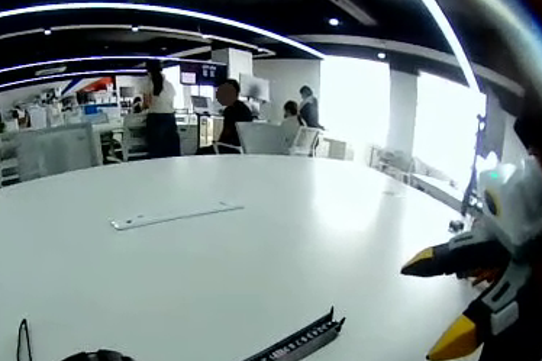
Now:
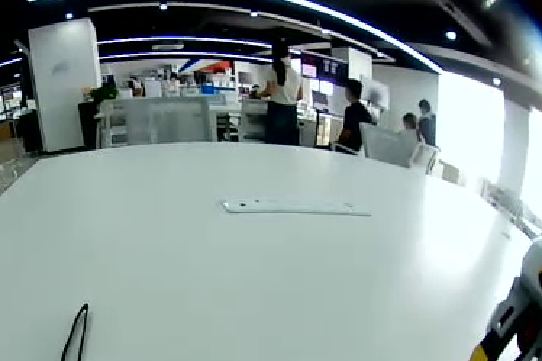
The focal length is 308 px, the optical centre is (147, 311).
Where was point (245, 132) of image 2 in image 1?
[129, 146]
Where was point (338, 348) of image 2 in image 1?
[216, 311]
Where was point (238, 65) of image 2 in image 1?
[119, 80]
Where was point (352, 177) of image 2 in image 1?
[227, 177]
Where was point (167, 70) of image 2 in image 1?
[50, 94]
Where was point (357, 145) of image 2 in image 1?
[237, 142]
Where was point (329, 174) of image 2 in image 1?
[205, 178]
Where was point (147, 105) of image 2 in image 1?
[34, 136]
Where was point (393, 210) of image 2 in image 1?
[264, 199]
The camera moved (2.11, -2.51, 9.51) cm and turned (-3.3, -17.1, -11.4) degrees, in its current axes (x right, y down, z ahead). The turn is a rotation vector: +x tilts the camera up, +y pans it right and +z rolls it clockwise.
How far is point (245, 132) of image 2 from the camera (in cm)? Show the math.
Same point in image 1: (129, 146)
Lens distortion: too large to triangulate
Estimated depth ≈ 268.9 cm
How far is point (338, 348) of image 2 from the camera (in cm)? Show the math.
Same point in image 1: (216, 311)
Lens distortion: too large to triangulate
Estimated depth ≈ 22.7 cm
